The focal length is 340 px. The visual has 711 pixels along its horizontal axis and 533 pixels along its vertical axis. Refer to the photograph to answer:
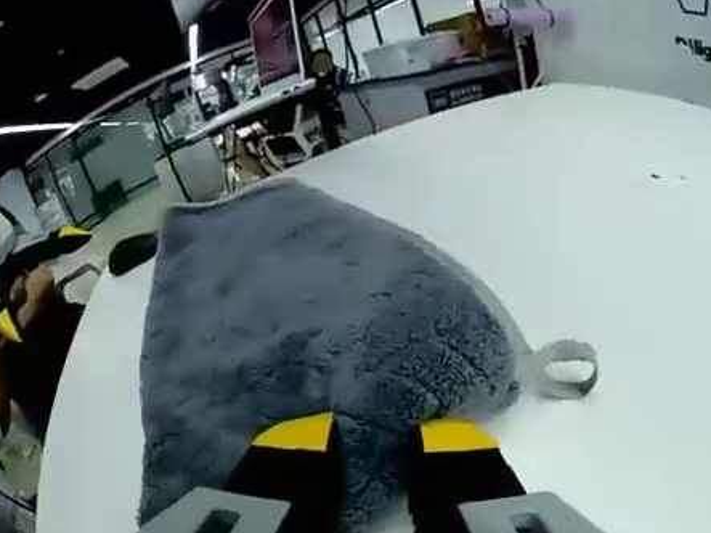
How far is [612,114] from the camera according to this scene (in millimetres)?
390

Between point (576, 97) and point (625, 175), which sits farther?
point (576, 97)

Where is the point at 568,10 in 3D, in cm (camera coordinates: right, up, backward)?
(138.4, 168.6, -139.9)

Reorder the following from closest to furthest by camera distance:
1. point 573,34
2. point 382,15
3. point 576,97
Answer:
point 576,97, point 573,34, point 382,15

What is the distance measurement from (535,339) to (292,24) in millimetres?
645

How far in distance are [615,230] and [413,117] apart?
2.082 meters

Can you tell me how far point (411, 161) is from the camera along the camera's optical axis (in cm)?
40.0

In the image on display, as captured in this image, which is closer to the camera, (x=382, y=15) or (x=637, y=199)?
(x=637, y=199)

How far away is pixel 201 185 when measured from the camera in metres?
3.181

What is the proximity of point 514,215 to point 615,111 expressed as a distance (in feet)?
1.377

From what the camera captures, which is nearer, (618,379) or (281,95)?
(618,379)

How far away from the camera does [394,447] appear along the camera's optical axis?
0.092 metres

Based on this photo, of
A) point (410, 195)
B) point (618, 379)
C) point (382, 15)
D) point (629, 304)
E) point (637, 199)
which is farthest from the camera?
point (382, 15)

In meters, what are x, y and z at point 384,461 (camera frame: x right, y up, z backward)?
(0.008, -0.060, -0.090)

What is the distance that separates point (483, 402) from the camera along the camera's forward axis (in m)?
0.106

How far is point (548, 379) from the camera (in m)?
0.122

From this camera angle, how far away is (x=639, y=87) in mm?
1319

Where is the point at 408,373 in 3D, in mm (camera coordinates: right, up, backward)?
(17, -35, -105)

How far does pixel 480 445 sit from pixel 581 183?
0.264 m

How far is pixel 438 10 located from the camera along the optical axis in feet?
10.202

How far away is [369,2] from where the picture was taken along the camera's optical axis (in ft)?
12.935

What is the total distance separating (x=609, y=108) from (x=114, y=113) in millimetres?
6976

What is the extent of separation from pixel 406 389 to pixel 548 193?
0.756 ft
